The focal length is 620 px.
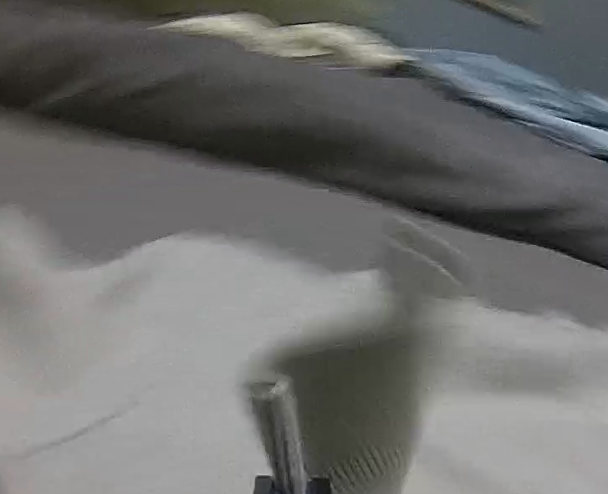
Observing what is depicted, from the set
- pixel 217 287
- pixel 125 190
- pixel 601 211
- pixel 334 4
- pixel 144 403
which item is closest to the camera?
pixel 144 403

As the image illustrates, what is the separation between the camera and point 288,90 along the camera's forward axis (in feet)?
2.092

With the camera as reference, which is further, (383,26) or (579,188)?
(383,26)

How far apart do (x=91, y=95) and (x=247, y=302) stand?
36.6cm

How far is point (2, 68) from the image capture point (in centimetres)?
59.0

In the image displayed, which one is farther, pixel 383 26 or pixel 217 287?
pixel 383 26

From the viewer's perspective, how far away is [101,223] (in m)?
0.438

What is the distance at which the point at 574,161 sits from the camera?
30.37 inches

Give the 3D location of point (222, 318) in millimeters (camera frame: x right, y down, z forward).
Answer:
(-44, 39, 334)

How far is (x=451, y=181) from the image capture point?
65.8 cm

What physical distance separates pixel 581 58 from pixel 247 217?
234.9 cm

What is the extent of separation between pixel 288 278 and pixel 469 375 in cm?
12.2

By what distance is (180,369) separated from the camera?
11.57 inches

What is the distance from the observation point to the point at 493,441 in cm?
31.2

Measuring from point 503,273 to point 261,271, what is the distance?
0.291 m

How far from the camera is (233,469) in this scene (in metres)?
0.249

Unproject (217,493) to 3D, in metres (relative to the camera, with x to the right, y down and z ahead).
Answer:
(-0.035, 0.099, 0.234)

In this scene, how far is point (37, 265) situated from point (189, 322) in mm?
89

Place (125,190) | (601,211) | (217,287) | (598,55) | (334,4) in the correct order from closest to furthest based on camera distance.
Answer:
1. (217,287)
2. (125,190)
3. (601,211)
4. (334,4)
5. (598,55)

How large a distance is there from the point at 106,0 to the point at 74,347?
0.603 meters

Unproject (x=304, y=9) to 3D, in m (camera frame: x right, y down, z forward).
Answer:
(0.002, -0.374, 0.925)

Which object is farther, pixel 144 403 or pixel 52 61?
pixel 52 61

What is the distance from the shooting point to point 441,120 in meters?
0.699
